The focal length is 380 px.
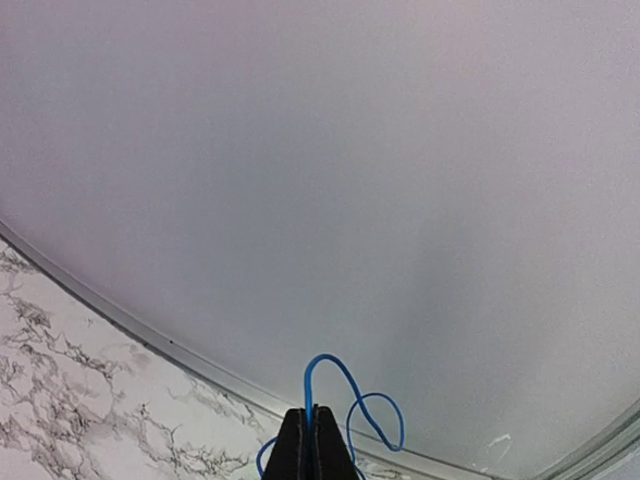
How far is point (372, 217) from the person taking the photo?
265mm

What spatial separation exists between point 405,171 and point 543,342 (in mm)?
181

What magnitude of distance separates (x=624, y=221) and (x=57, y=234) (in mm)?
678

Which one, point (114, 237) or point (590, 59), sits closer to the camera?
point (590, 59)

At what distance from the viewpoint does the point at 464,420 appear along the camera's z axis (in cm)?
34.4

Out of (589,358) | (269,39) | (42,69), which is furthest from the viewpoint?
(42,69)

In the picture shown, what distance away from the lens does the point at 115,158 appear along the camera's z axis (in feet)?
1.11

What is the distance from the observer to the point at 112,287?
1.592 feet

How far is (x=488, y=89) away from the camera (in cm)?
19.0

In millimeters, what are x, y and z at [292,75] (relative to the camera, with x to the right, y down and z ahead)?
(-18, -108, 231)

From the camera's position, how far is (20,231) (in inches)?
22.38

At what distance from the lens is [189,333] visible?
0.46 meters

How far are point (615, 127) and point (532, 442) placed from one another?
0.33 m

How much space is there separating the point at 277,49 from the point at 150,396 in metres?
0.41

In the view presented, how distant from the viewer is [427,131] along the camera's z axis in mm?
218

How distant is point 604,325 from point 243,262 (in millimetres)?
317

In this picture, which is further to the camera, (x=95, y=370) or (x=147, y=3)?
(x=95, y=370)

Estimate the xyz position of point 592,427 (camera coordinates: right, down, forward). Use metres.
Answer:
(0.283, 0.193, 0.284)

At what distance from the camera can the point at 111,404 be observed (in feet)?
1.27

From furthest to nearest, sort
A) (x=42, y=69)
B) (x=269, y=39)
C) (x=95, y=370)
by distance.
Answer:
(x=95, y=370) > (x=42, y=69) > (x=269, y=39)

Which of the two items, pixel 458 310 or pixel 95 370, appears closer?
pixel 458 310

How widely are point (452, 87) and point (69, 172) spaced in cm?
43.4

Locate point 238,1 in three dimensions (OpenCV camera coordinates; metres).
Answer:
(-0.053, -0.161, 0.214)
